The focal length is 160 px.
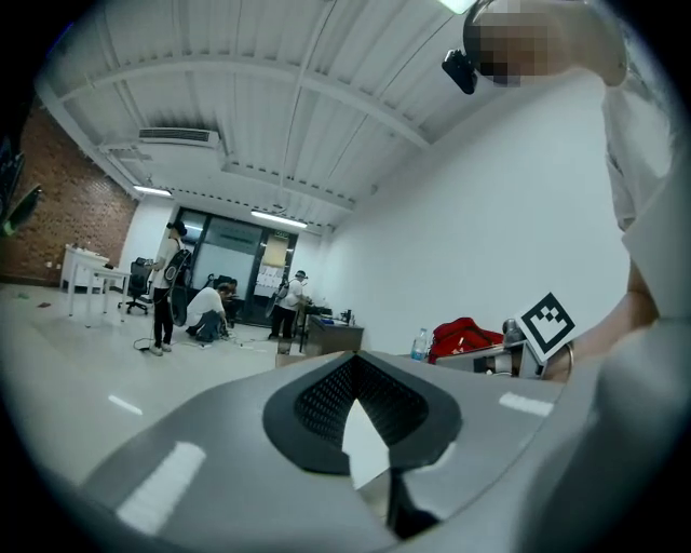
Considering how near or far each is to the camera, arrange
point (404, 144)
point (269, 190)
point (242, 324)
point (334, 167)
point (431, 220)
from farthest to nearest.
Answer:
point (242, 324)
point (269, 190)
point (334, 167)
point (404, 144)
point (431, 220)

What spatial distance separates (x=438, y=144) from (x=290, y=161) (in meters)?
2.04

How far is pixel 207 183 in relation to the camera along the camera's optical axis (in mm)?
2516

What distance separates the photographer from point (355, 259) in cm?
242.4

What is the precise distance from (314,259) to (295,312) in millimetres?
1626

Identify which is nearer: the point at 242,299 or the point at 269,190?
the point at 269,190

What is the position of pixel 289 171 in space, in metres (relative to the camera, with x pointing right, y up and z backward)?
(-0.962, 1.712, -2.335)

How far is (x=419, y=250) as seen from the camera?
133.7 cm

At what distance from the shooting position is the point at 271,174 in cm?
238.2

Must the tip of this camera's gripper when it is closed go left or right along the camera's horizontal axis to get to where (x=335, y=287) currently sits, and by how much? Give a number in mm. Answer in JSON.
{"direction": "left", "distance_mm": 245}

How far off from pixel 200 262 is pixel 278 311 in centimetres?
248.5

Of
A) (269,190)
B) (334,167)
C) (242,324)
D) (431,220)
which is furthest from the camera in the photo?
(242,324)

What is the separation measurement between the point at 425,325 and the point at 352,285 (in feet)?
4.39

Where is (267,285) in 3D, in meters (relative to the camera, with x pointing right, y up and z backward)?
(-2.004, -0.264, -3.779)

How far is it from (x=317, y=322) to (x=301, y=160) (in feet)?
7.61

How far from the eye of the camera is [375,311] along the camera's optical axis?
1.72 meters

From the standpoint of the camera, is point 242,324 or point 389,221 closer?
point 389,221

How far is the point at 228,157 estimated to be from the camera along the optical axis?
1.94 metres

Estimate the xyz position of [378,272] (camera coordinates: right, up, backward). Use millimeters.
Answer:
(340, 26, -1824)

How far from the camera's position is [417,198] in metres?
1.46

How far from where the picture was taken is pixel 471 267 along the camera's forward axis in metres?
0.89

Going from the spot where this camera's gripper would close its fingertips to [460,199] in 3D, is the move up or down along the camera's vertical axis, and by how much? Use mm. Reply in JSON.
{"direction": "up", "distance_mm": 623}

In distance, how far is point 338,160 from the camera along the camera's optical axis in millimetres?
2029

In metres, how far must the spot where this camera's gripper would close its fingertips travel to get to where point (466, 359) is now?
0.17

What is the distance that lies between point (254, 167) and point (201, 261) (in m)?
2.64

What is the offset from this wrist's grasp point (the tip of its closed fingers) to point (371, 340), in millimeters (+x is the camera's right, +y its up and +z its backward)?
(241, -643, -1534)

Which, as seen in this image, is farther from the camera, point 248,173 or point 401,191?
point 248,173
